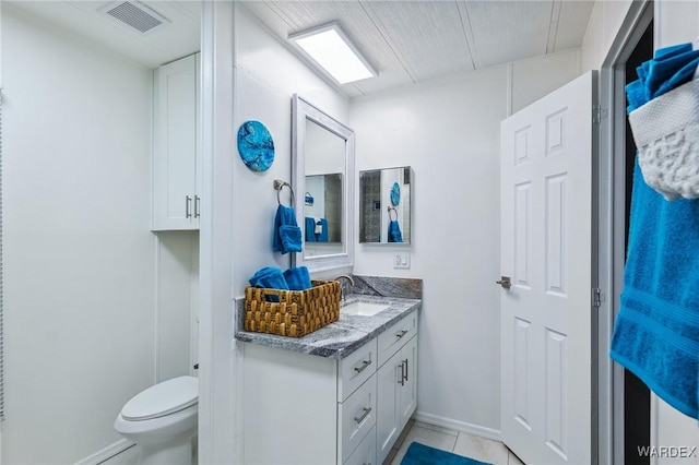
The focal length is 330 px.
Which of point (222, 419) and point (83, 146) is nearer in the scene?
point (222, 419)

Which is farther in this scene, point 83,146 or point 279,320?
point 83,146

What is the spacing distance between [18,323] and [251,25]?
6.13 ft

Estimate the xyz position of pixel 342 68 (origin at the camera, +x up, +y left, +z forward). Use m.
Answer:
(1.03, 0.04, 2.04)

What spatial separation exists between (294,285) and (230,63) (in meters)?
1.12

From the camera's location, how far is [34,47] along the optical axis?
1.67 meters

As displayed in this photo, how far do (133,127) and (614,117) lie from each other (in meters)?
2.64

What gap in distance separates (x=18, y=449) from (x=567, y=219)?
9.48 ft

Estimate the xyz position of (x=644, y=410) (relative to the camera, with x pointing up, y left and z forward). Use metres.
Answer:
(-0.86, -1.42, 1.56)

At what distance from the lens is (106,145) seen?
1962 mm

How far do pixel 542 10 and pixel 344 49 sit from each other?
3.32 ft

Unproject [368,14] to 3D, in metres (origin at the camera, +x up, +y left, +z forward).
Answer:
(1.09, -0.10, 1.63)

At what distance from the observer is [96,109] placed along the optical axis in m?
1.92

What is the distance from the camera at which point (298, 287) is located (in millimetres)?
1713

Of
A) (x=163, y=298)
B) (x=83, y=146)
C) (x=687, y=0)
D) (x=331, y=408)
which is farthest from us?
(x=163, y=298)

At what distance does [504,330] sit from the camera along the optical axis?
199cm

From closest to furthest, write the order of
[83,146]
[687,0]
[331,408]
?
[687,0]
[331,408]
[83,146]

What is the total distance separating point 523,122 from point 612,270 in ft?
2.98

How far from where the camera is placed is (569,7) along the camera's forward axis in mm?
1569

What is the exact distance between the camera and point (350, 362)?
1397 millimetres

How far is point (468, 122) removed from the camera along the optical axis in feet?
7.27

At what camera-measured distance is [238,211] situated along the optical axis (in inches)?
61.6
